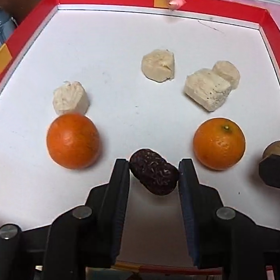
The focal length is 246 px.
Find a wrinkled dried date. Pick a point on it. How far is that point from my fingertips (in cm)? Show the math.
Where the fingertips would meet: at (151, 169), depth ≈ 13.1 cm
Wrinkled dried date: at (153, 177), depth ≈ 11.3 cm
Ahead = object depth − fingertip depth = 11.3 − 13.1 = -1.8 cm
Right of the fingertips ≈ 0.1 cm
Down from the fingertips ≈ -0.1 cm
Total distance = √(ahead² + right² + down²) = √((-1.8)² + 0.1² + (-0.1)²) = 1.8 cm
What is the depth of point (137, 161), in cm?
11.8
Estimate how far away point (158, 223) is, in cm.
13.0
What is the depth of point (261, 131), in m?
0.173
